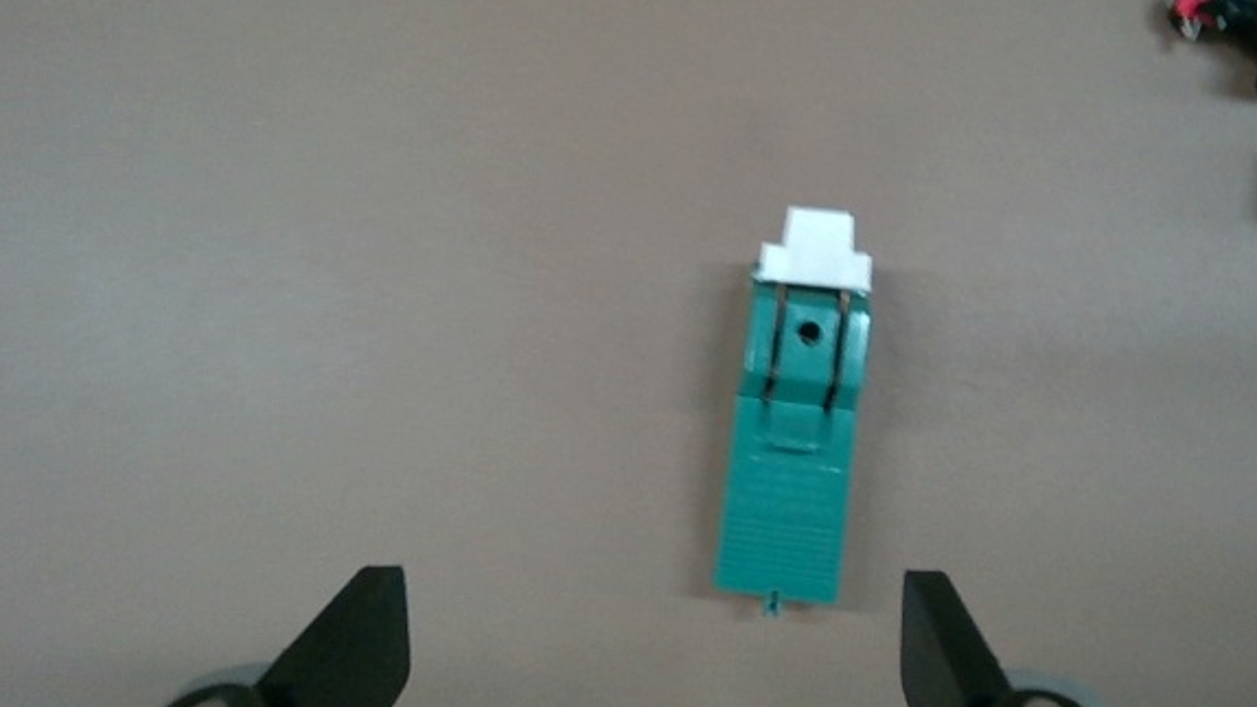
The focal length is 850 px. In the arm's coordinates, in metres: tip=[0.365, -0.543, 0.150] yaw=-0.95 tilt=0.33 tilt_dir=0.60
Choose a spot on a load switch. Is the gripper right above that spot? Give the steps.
Load switch: at (800, 445)
Going straight down, the gripper lands at: (680, 563)
Gap right in the image ≈ 0.043 m
Gap up in the image ≈ 0.042 m
Image right, in the arm's axes = (cos(yaw), sin(yaw)) = (cos(-0.95), sin(-0.95)) = (0.582, -0.813)
Image up, in the arm's axes = (-sin(yaw), cos(yaw)) = (0.813, 0.582)
Move = gap right × image right + gap up × image up = 0.043 × (0.582, -0.813) + 0.042 × (0.813, 0.582) = (0.059, -0.011) m
Goal = tip + move = (0.365, -0.543) + (0.059, -0.011) = (0.424, -0.554) m
Length of the move = √(0.059² + (-0.011)²) = 0.060 m
Lined up (within 0.02 m)? 0.060 ≥ 0.02, so no
